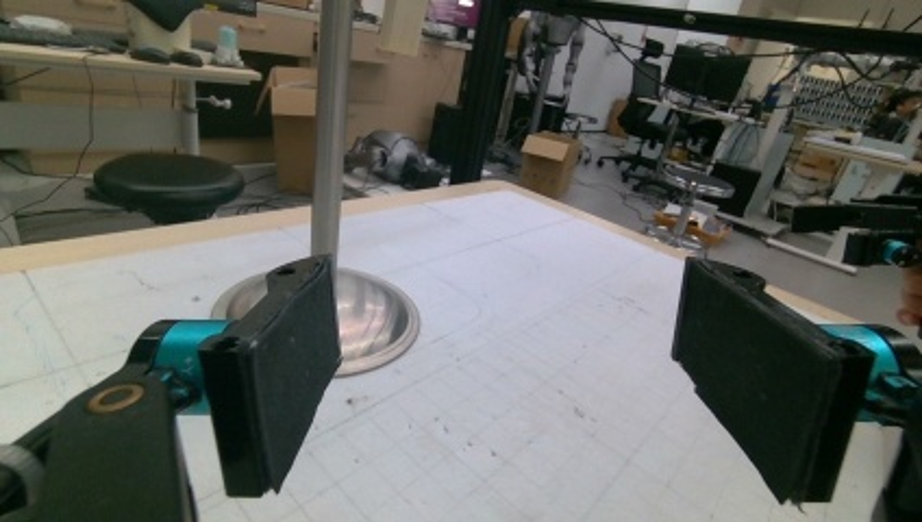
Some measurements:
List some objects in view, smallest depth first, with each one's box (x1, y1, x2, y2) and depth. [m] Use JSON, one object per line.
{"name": "round metal base pole", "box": [211, 268, 420, 376], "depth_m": 0.351}
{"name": "black round stool", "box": [94, 152, 246, 224], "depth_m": 1.060}
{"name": "cardboard box", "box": [257, 67, 317, 194], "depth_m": 2.098}
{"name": "metal stool", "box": [646, 165, 735, 252], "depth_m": 2.116}
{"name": "round metal base pole", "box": [646, 226, 707, 254], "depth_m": 2.342}
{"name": "cardboard box", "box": [520, 130, 581, 198], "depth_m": 3.019}
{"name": "cardboard box", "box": [792, 152, 842, 181], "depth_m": 3.580}
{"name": "black office chair", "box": [596, 57, 670, 183], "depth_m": 3.840}

